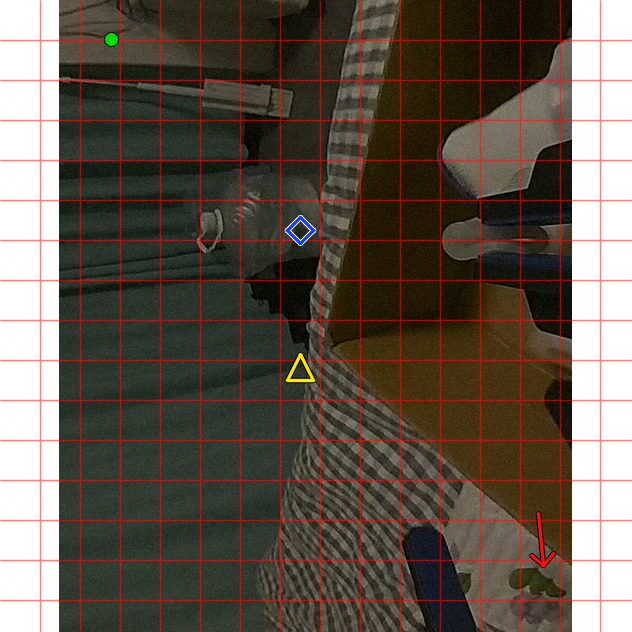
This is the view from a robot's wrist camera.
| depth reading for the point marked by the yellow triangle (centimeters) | 172 |
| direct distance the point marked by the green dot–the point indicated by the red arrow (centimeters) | 195 |
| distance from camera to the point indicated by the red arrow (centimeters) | 30 |
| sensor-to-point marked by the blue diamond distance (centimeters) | 155 |
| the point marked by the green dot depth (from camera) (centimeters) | 157 |
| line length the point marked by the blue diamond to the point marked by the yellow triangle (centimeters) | 47 |
